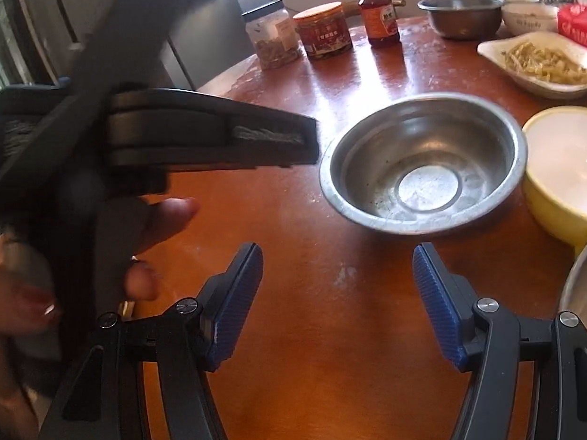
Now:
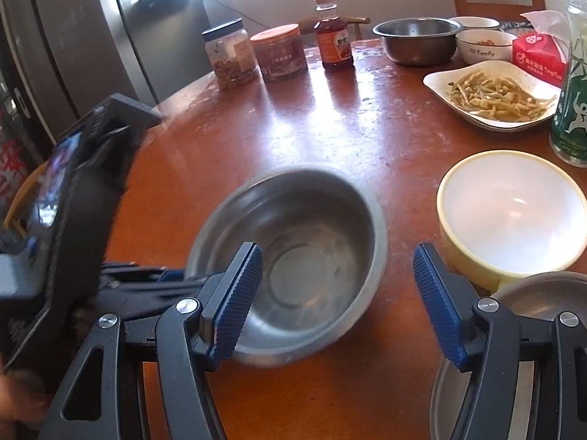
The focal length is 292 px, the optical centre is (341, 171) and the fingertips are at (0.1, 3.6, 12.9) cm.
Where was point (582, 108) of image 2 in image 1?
out of view
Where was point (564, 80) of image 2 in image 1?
out of view
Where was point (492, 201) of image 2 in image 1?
[564, 159]
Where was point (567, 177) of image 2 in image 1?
out of view
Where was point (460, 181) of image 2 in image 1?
[533, 138]
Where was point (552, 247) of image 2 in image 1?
out of view
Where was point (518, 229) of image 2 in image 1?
out of view
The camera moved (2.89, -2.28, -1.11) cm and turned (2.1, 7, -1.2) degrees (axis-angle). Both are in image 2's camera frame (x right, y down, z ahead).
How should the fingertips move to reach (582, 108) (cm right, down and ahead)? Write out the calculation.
In image 1: out of view, so can't triangulate
Depth ≈ 19.8 cm
Right of the camera ≈ 22.5 cm
Down from the camera ≈ -5.8 cm
Offset = (right, down, depth) - fingertips = (22.5, -5.8, 19.8) - (0.1, 3.6, 12.9) = (22.4, -9.4, 6.9) cm
Would closing now pinch that exact spot? no
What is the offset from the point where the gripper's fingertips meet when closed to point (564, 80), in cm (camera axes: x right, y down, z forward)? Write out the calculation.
In image 1: out of view, so can't triangulate
Depth ≈ 21.6 cm
Right of the camera ≈ 22.1 cm
Down from the camera ≈ -9.0 cm
Offset = (right, down, depth) - fingertips = (22.1, -9.0, 21.6) - (0.1, 3.6, 12.9) = (22.0, -12.6, 8.7) cm
Would closing now pinch that exact spot? no
